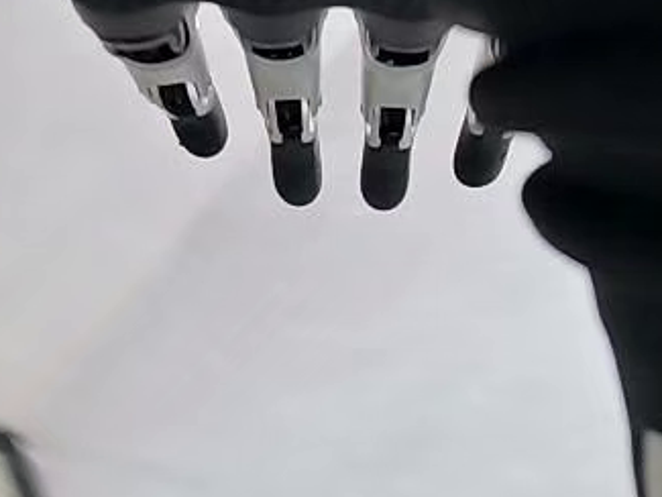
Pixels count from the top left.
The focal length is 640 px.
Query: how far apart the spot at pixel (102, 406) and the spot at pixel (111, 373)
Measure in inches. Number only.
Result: 2.3
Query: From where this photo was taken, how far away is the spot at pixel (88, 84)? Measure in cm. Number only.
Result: 99.8
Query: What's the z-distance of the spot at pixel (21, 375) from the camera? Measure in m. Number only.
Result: 1.189
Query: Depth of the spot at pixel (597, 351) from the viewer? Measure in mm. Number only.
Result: 789
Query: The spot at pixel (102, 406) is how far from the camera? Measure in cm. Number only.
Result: 110.9
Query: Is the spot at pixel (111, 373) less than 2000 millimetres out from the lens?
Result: yes
